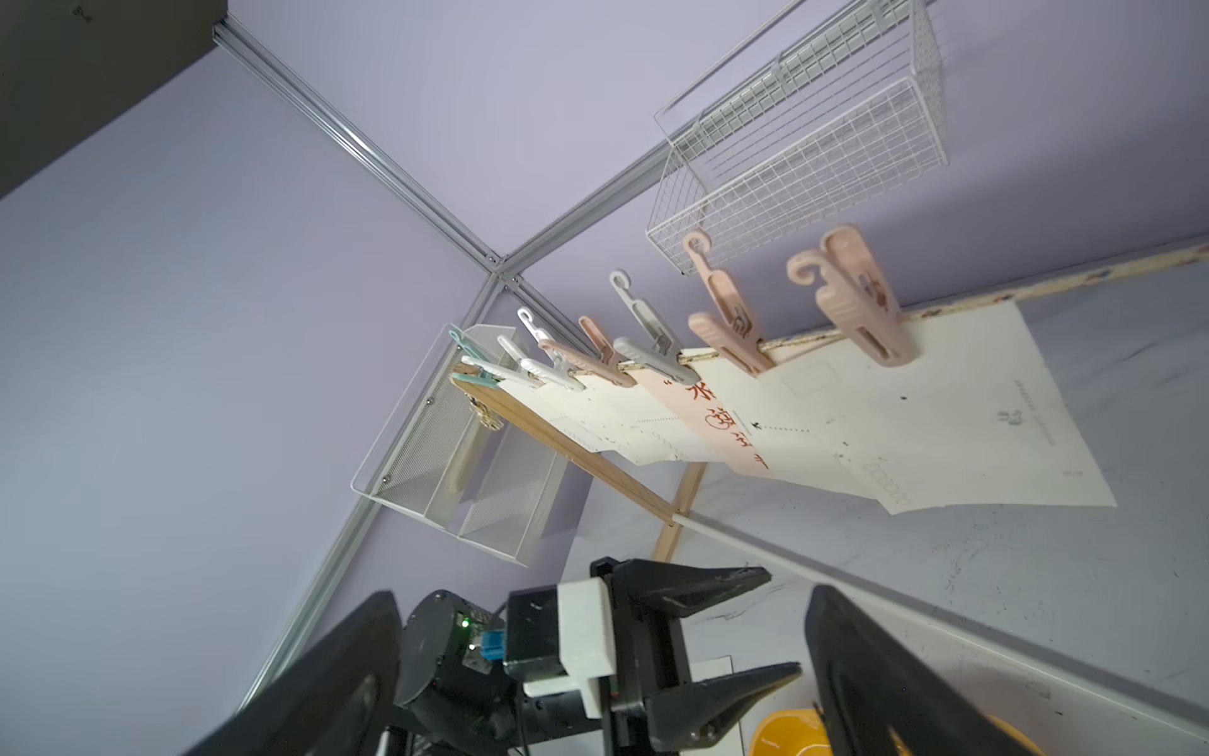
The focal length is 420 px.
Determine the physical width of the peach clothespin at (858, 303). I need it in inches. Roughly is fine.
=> 1 inch
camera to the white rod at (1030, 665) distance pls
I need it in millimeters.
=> 372 millimeters
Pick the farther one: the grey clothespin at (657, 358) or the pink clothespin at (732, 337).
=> the grey clothespin
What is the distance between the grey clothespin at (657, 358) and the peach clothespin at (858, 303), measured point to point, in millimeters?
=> 113 millimeters
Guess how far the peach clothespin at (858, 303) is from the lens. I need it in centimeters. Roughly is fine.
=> 15 centimeters
